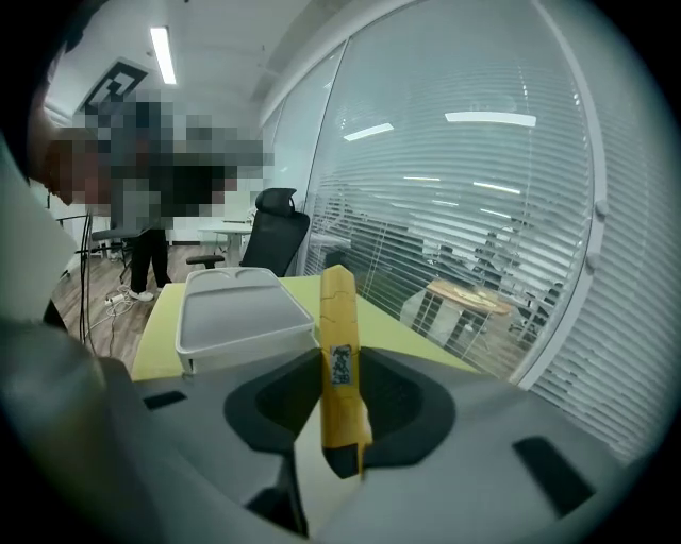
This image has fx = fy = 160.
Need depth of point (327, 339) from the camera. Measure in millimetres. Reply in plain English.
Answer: The z-distance from the camera to point (327, 339) is 106 mm.
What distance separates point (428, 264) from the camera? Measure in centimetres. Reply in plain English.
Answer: The estimated depth of point (428, 264) from the camera is 41.3 cm.
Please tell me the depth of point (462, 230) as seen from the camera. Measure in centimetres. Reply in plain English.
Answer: The distance from the camera to point (462, 230) is 33.4 cm.
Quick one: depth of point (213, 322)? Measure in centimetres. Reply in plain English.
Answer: The range from the camera to point (213, 322) is 17.6 cm.
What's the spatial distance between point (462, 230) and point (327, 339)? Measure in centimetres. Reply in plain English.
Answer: In the real scene, point (462, 230) and point (327, 339) are separated by 40.8 cm, point to point.
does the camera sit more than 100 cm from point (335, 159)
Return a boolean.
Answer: false
